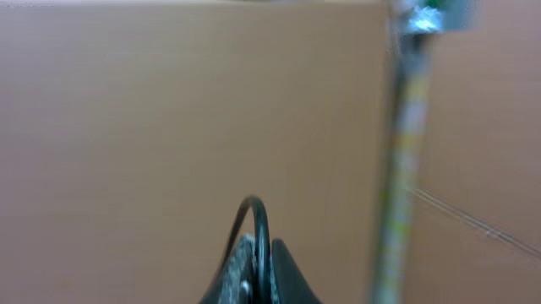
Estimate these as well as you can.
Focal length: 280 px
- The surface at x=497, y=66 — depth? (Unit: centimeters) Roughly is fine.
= 31
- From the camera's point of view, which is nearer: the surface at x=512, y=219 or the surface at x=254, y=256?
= surface at x=254, y=256
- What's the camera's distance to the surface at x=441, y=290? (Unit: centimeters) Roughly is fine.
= 42
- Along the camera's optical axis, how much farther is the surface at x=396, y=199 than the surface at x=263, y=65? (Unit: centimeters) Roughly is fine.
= 11
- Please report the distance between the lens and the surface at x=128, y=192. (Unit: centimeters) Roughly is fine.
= 37
